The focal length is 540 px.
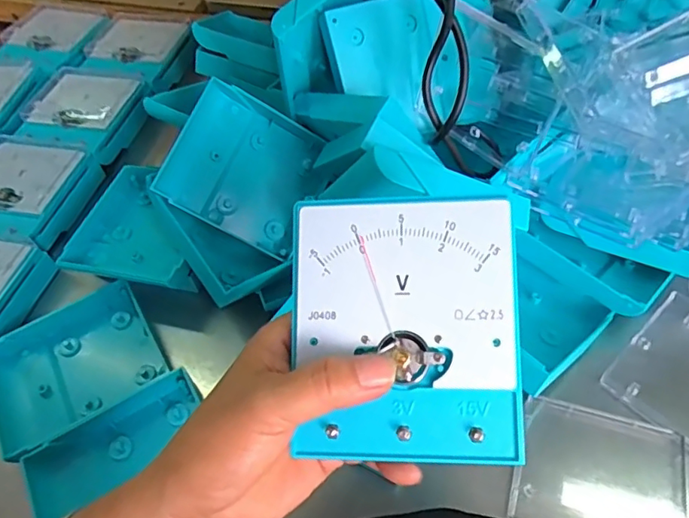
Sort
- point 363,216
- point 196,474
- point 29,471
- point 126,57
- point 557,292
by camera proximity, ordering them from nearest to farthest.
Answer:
point 196,474, point 363,216, point 29,471, point 557,292, point 126,57

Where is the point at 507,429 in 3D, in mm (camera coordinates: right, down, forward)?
(67, 70, 220)

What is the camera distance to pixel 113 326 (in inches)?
17.02

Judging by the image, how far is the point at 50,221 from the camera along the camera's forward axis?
48.4 centimetres

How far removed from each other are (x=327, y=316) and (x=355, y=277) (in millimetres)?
21

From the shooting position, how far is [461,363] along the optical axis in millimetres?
224

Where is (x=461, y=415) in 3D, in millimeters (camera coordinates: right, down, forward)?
(49, 66, 224)

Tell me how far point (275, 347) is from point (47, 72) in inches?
21.56

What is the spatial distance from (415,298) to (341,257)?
0.037 metres

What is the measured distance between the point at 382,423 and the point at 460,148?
9.09 inches

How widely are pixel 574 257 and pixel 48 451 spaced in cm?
40.3

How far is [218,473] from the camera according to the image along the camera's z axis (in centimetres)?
21.6

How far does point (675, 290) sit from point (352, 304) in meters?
0.295

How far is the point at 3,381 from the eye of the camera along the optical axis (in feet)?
1.337

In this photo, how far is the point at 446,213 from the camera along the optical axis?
23.4cm

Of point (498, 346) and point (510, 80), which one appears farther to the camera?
point (510, 80)

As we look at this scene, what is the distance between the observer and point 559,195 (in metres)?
0.416

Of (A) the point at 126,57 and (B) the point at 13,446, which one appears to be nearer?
(B) the point at 13,446

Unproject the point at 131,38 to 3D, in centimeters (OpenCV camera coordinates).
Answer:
(-24.1, -25.0, 62.3)

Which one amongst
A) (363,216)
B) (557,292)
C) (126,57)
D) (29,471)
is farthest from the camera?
(126,57)

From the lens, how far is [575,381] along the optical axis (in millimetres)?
390

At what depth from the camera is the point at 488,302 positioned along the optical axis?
0.225 meters

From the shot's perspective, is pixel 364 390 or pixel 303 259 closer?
pixel 364 390
